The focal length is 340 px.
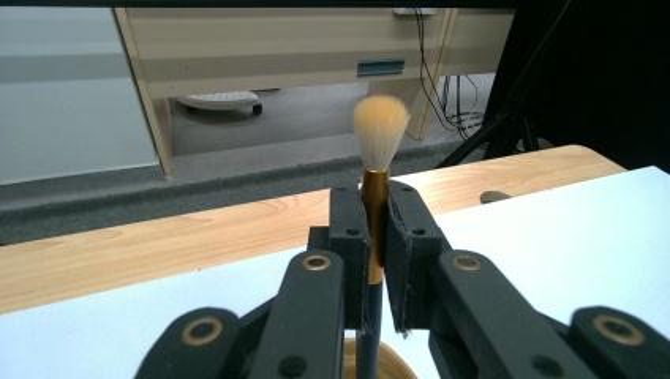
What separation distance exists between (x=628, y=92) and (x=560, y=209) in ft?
3.593

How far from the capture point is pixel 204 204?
124.7cm

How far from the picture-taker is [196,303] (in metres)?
0.265

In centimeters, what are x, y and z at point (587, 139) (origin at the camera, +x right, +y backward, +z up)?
(95.9, -129.8, 19.1)

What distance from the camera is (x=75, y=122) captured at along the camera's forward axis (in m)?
1.103

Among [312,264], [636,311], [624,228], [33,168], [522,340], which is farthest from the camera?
[33,168]

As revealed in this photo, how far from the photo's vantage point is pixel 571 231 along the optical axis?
36.1cm

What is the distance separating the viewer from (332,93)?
2.074m

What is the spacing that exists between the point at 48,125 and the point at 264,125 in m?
0.855

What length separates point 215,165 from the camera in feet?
4.709

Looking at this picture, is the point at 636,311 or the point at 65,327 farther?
the point at 636,311

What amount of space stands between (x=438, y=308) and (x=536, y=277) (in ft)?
0.943

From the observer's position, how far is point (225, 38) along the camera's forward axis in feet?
3.773

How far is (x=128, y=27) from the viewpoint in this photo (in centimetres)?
102.5

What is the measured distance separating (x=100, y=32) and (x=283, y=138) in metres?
0.806

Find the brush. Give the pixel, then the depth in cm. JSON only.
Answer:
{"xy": [376, 196], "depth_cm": 9.6}

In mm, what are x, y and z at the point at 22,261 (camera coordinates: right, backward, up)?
(-279, -304, -64)

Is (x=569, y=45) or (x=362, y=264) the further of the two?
(x=569, y=45)
